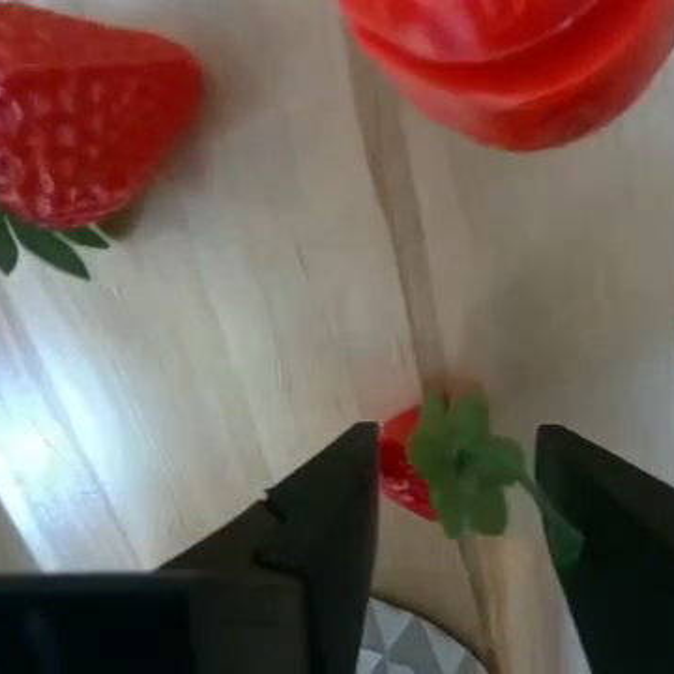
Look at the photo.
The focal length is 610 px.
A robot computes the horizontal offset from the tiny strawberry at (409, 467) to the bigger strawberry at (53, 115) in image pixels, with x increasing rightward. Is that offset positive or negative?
Negative.
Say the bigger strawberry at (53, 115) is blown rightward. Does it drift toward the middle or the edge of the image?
The middle.
